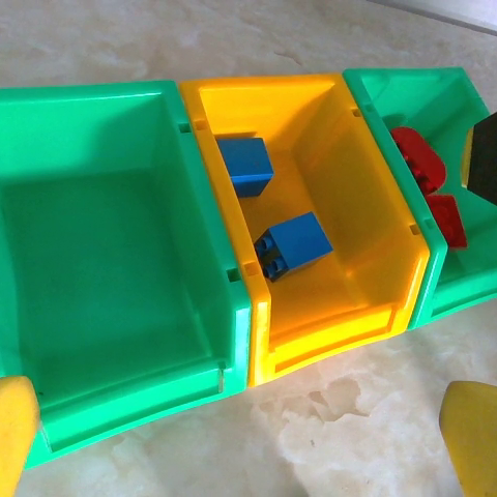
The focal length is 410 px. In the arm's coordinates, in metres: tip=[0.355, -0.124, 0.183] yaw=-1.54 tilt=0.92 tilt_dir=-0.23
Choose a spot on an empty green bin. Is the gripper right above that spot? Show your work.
Empty green bin: pixel (97, 259)
Where the gripper would land: (154, 418)
Error right in the image ≈ -0.041 m
Error up in the image ≈ 0.096 m
Image right, in the arm's axes = (cos(yaw), sin(yaw)) = (cos(-1.54), sin(-1.54)) = (0.031, -1.000)
Image up, in the arm's axes = (-sin(yaw), cos(yaw)) = (1.000, 0.031)
Move = error right · image right + error up · image up = -0.041 · (0.031, -1.000) + 0.096 · (1.000, 0.031) = (0.095, 0.044) m
Goal = tip + move = (0.355, -0.124) + (0.095, 0.044) = (0.450, -0.080) m
Distance to move = √(0.095² + 0.044²) = 0.105 m
Lined up (within 0.02 m)? 0.105 ≥ 0.02, so no
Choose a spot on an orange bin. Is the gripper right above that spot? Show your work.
Orange bin: pixel (367, 207)
Where the gripper would land: (154, 418)
Error right in the image ≈ 0.126 m
Error up in the image ≈ 0.134 m
Image right, in the arm's axes = (cos(yaw), sin(yaw)) = (cos(-1.54), sin(-1.54)) = (0.031, -1.000)
Image up, in the arm's axes = (-sin(yaw), cos(yaw)) = (1.000, 0.031)
Move = error right · image right + error up · image up = 0.126 · (0.031, -1.000) + 0.134 · (1.000, 0.031) = (0.138, -0.122) m
Goal = tip + move = (0.355, -0.124) + (0.138, -0.122) = (0.493, -0.246) m
Distance to move = √(0.138² + (-0.122)²) = 0.184 m
Lined up (within 0.02 m)? 0.184 ≥ 0.02, so no
